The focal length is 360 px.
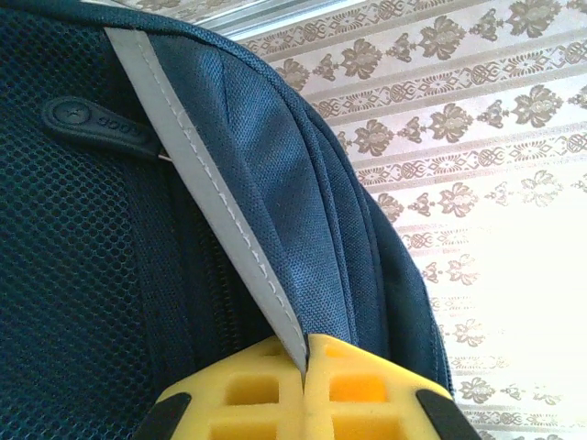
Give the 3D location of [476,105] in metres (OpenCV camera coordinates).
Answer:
(0.310, -0.198, 0.612)

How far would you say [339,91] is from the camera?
663 mm

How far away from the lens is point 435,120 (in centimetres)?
63.5

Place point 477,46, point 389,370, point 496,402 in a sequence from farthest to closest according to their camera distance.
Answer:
point 496,402
point 477,46
point 389,370

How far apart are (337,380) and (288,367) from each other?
1.0 cm

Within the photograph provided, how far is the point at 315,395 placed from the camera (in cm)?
6.2

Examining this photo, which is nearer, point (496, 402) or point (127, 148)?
point (127, 148)

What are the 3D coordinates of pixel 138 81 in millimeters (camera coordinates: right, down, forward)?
(-37, -33, 83)

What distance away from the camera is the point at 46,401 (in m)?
0.072

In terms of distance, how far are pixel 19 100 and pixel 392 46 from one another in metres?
0.649

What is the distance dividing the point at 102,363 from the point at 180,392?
0.085 feet

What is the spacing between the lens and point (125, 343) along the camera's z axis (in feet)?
0.261

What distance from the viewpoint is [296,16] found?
64.2 centimetres

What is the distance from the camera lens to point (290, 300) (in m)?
0.079

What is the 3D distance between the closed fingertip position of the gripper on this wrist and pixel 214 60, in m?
0.082

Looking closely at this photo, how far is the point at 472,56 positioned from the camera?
592 millimetres

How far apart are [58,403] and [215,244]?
46 millimetres

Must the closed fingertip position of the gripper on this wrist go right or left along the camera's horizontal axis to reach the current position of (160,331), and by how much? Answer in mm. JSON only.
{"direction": "left", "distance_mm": 34}

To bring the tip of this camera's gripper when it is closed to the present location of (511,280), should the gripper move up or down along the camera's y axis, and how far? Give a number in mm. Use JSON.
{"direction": "down", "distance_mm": 81}

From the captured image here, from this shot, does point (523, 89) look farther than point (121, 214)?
Yes

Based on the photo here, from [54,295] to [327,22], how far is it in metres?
0.681

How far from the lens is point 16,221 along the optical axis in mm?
73

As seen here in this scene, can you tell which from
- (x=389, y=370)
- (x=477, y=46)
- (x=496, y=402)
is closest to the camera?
(x=389, y=370)

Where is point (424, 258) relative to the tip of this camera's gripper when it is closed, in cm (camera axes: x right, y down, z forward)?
(25.2, 4.0, 61.7)

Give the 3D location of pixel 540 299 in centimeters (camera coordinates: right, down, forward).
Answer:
(46.6, 15.0, 67.5)

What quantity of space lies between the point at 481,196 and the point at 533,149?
112 mm
